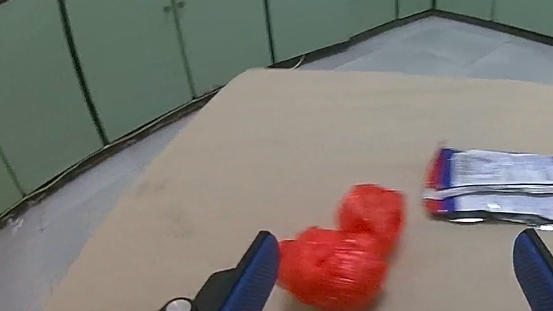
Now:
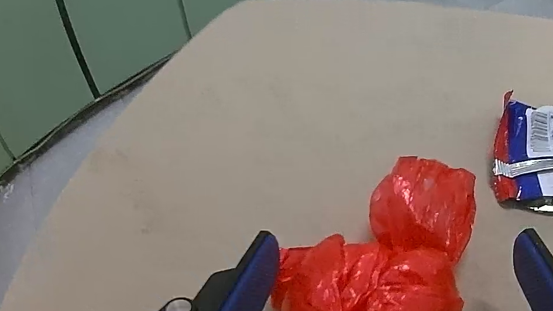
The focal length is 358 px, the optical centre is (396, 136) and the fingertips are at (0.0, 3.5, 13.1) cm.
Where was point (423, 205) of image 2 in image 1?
[366, 210]
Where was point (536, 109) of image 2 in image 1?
[463, 152]
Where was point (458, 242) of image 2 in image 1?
[388, 232]
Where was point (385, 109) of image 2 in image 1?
[354, 156]
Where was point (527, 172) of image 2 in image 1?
[449, 196]
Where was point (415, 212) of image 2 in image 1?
[360, 213]
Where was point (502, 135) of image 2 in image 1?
[433, 171]
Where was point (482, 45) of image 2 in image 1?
[433, 106]
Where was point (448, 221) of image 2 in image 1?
[383, 220]
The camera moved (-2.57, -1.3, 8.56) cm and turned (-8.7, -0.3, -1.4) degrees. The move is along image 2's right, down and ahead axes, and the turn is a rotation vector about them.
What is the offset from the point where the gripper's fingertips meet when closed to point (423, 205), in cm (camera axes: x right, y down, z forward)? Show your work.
In image 1: (366, 210)
Lens distortion: small
With the camera's turn undone = (366, 210) rotated by (8.7, 0.3, 1.4) degrees = (367, 154)
Parallax in x = 367 - 423 = -56 px
Pixels from centre = 367 - 396 = -29 px
Depth = (focal length * move right - pixels from centre * move ahead) / parallax = (358 * (-2.57) - (-29) * 8.56) / (-56) = (-920.06 - (-248.24)) / (-56) = -671.82 / (-56) = 12.0 cm
Right of the camera = (x - centre x) * depth / focal length = (423 - 396) * 12.0 / 358 = 0.9 cm
Down from the camera = (y - centre y) * depth / focal length = (205 - 136) * 12.0 / 358 = 2.3 cm
Offset = (right, down, depth) - fingertips = (0.9, 2.3, 12.0) - (0.0, 3.5, 13.1) = (0.9, -1.2, -1.1) cm
Between the fingers? maybe
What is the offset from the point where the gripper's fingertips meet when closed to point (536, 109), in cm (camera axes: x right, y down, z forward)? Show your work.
In image 1: (463, 152)
Lens distortion: too large to triangulate
Estimated depth ~ 20.1 cm
Right of the camera ~ 8.3 cm
Down from the camera ~ -1.6 cm
Offset = (right, down, depth) - fingertips = (8.3, -1.6, 20.1) - (0.0, 3.5, 13.1) = (8.3, -5.1, 7.0) cm
Between the fingers? no
